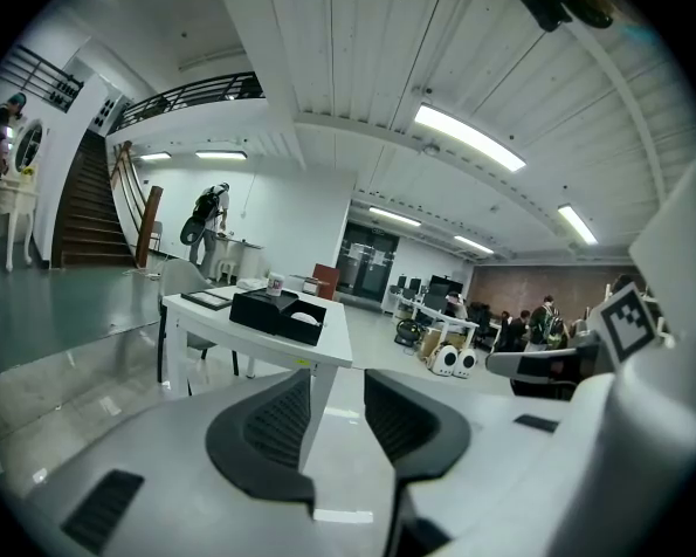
At which pixel can you see any box, and how far away, in meters? Don't guess: give "n/a" if it isn't shown.
x=276, y=313, 0.45 metres

